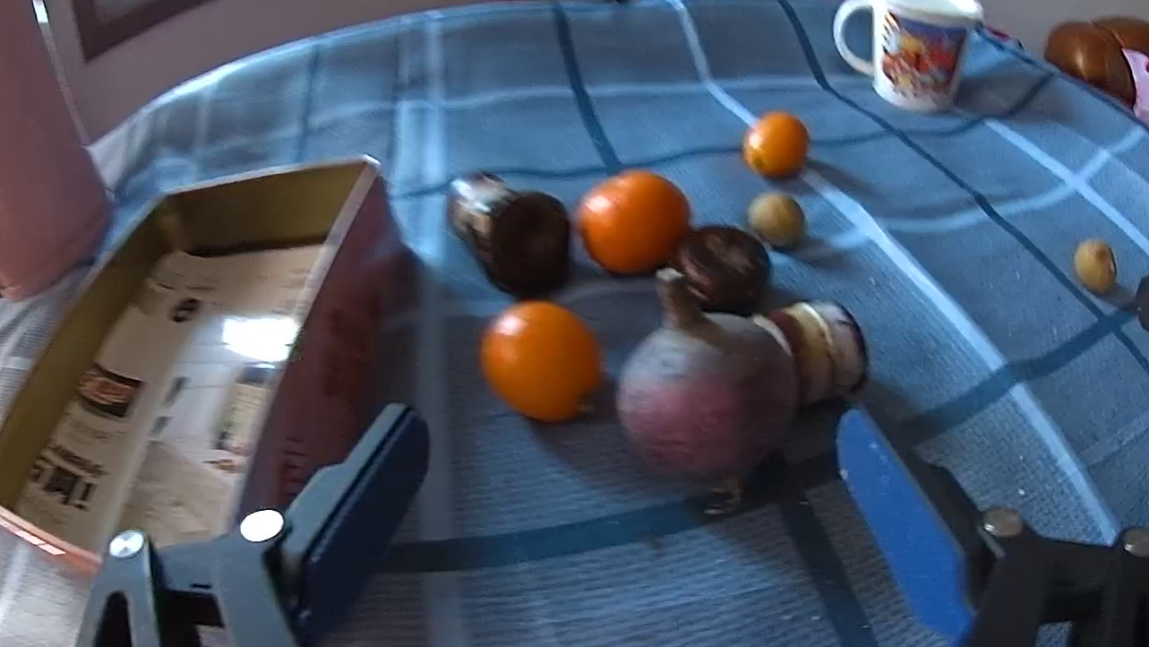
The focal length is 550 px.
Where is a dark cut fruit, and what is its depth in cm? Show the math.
Location: (518, 233)
Edges: (509, 185), (509, 296)
Apparent size = 296 - 185 = 111 px
Real size ~ 4.5 cm
Depth = focal length * real size / apparent size = 550 * 4.5 / 111 = 22.3 cm
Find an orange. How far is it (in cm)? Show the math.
Location: (542, 357)
Edges: (491, 324), (591, 395)
Apparent size = sqrt((591 - 491)**2 + (395 - 324)**2) = 123 px
Real size ~ 3.9 cm
Depth = focal length * real size / apparent size = 550 * 3.9 / 123 = 17.4 cm
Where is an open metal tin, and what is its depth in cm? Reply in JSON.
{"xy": [191, 327], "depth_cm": 19.9}
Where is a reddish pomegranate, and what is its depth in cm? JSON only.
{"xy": [707, 399], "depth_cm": 13.6}
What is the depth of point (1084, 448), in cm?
14.5
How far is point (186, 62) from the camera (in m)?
0.86
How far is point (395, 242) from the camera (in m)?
0.23
